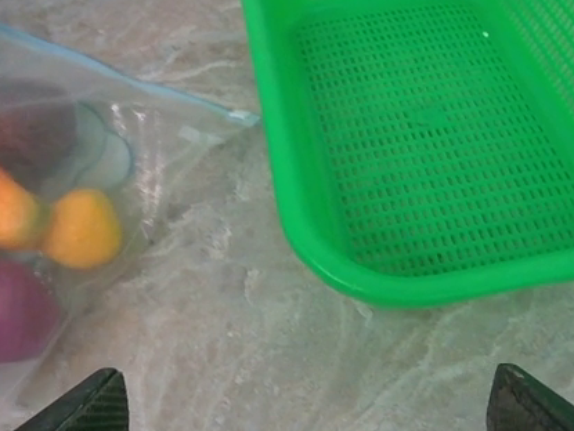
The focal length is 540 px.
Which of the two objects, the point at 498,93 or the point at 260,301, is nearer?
the point at 260,301

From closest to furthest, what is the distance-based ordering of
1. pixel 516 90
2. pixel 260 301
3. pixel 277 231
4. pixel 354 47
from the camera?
pixel 260 301 < pixel 277 231 < pixel 516 90 < pixel 354 47

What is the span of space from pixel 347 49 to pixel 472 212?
0.629 ft

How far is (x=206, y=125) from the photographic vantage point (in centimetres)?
44.3

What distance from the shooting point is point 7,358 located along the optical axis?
0.324 meters

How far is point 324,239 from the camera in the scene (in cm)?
27.1

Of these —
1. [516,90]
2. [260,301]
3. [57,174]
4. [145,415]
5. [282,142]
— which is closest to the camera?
[282,142]

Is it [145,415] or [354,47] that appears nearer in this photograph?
[145,415]

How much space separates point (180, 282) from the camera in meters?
0.369

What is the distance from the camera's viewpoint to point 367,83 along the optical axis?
45.3cm

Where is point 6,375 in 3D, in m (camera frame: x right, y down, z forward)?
(-0.175, 0.100, 0.341)

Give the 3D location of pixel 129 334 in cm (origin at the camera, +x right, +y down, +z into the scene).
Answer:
(-10.1, 7.7, 35.1)

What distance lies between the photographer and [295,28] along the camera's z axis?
19.57 inches

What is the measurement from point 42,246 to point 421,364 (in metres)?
0.240

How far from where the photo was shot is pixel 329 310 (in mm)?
351

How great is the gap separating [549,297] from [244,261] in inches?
7.96

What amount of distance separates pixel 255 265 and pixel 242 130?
4.88 inches

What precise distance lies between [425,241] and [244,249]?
0.125m

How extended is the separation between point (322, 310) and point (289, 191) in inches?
4.01

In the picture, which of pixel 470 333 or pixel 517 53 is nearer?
pixel 470 333

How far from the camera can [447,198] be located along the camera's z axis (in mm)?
387

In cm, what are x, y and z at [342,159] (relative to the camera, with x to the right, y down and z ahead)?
(4.2, -4.3, 41.2)

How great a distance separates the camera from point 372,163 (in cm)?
40.8
